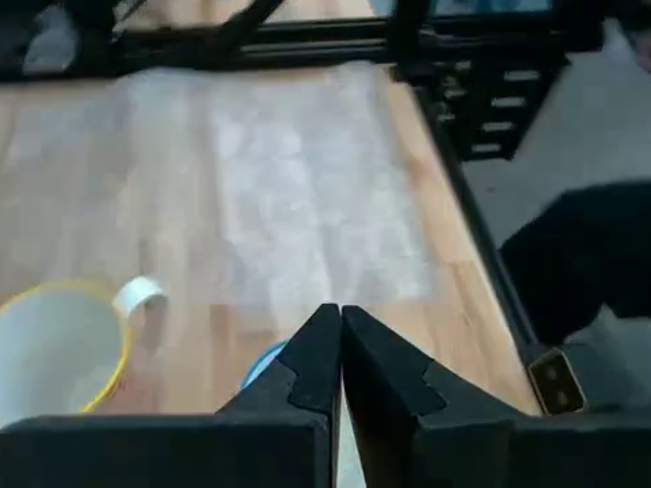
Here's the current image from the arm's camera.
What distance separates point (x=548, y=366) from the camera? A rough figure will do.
Approx. 13 inches
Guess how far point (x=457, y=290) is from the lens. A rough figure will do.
Approx. 16 inches
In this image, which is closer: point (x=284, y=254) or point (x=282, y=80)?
Point (x=284, y=254)
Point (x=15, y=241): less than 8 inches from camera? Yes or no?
No
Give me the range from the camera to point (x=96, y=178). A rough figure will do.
Approx. 17 inches
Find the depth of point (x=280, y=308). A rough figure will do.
Approx. 15 inches
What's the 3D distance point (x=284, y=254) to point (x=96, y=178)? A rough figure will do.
Approx. 8 inches
